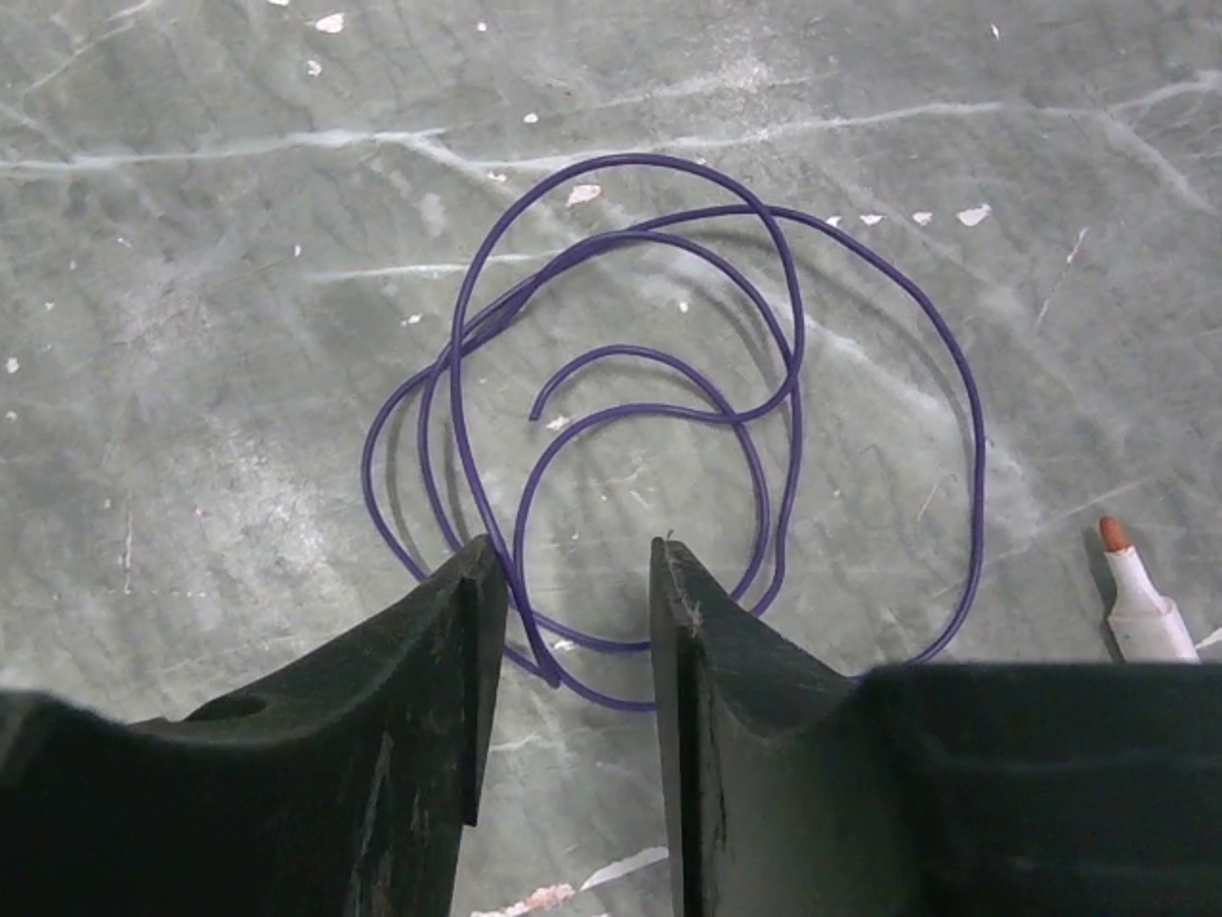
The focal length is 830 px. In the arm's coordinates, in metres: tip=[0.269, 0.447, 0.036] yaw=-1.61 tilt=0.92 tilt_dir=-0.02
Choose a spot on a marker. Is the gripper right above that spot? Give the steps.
Marker: at (1148, 621)
Spot straight below the gripper: (585, 549)
Error right in the picture: about 0.112 m
Error up in the picture: about -0.014 m
Picture right, in the arm's axes = (cos(yaw), sin(yaw)) = (cos(-1.61), sin(-1.61)) = (-0.039, -0.999)
Picture up, in the arm's axes = (-sin(yaw), cos(yaw)) = (0.999, -0.039)
Move = error right * picture right + error up * picture up = 0.112 * (-0.039, -0.999) + (-0.014) * (0.999, -0.039) = (-0.018, -0.111) m
Target = tip + move = (0.269, 0.447) + (-0.018, -0.111) = (0.251, 0.336) m
Length of the move = sqrt((-0.018)^2 + (-0.111)^2) = 0.112 m
Lined up (within 0.02 m)? 0.112 >= 0.02, so no
